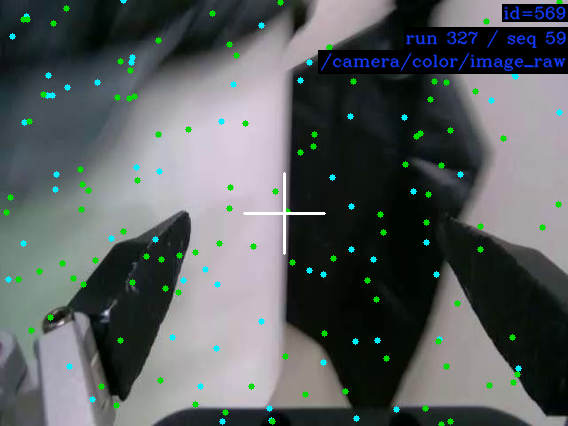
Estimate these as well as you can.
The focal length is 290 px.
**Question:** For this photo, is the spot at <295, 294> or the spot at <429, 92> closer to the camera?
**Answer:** the spot at <429, 92>

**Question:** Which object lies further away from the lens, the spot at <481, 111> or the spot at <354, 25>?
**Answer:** the spot at <354, 25>

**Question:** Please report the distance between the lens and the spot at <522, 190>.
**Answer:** 30.8 centimeters

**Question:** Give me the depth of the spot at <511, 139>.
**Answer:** 31.5 centimeters

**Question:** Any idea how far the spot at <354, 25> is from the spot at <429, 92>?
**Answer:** 14.3 centimeters

